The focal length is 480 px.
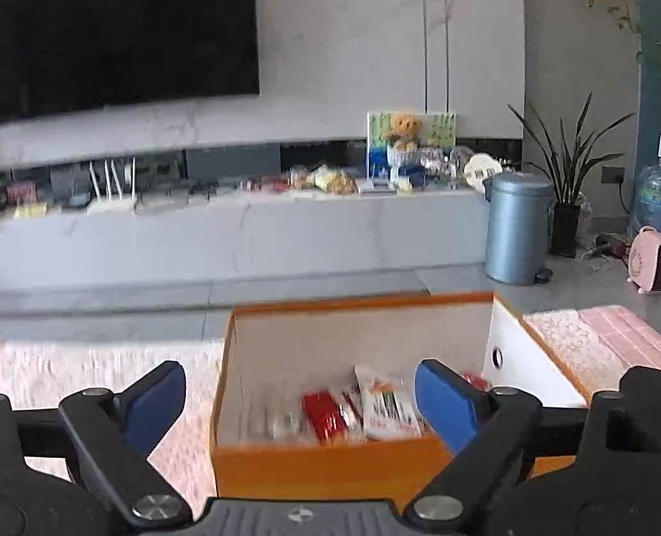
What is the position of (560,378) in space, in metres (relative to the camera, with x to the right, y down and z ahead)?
(0.205, 0.098, 0.383)

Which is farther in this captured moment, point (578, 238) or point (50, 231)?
point (578, 238)

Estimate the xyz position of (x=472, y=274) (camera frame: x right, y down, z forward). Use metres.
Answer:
(0.572, 0.027, 1.866)

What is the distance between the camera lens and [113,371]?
0.564 metres

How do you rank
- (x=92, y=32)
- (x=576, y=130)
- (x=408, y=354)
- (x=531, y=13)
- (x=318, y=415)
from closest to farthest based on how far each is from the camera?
1. (x=318, y=415)
2. (x=408, y=354)
3. (x=92, y=32)
4. (x=531, y=13)
5. (x=576, y=130)

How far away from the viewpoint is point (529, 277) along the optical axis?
5.758 ft

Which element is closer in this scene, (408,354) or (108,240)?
(408,354)

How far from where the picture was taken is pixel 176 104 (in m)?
1.788

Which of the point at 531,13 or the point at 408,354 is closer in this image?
the point at 408,354

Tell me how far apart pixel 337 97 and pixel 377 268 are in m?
0.715

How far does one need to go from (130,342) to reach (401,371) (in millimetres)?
1144

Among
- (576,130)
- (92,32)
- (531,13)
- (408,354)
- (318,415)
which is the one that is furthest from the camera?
(576,130)

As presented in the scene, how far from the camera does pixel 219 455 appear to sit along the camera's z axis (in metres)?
0.292

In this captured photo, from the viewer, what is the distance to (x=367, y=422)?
417mm

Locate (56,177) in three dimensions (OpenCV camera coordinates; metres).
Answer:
(-1.199, -0.396, 1.824)

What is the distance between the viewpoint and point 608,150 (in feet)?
6.957

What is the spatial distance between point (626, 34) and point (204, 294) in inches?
93.35

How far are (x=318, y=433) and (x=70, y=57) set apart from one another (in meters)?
1.811

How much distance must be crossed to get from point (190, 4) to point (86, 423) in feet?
6.128

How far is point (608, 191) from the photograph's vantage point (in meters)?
2.221

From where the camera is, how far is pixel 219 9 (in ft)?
5.205

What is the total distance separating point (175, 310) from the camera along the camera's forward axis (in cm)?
160.7

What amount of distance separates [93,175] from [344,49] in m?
1.167
